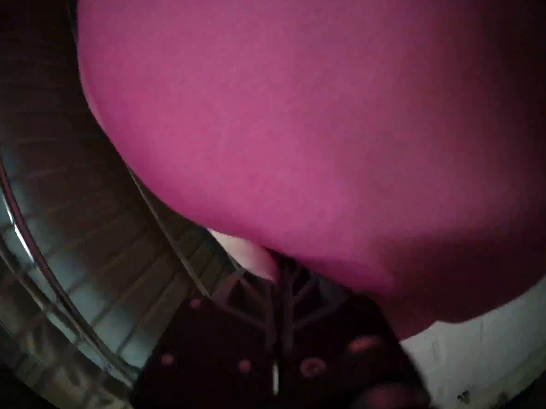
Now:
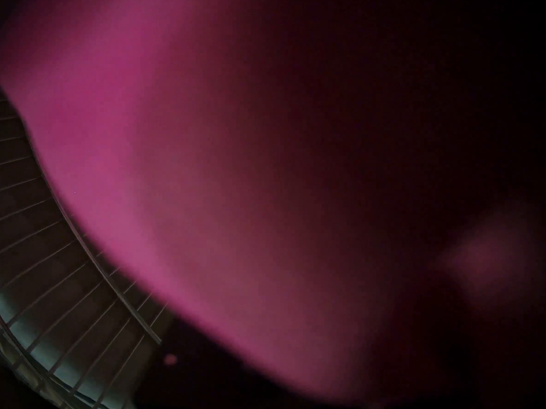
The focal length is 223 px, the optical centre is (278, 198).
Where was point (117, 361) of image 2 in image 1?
[159, 282]
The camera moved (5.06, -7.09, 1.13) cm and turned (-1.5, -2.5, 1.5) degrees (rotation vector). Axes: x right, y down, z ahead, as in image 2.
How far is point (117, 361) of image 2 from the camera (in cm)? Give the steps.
In image 1: (159, 282)
Lens distortion: too large to triangulate
Depth ≈ 14.3 cm
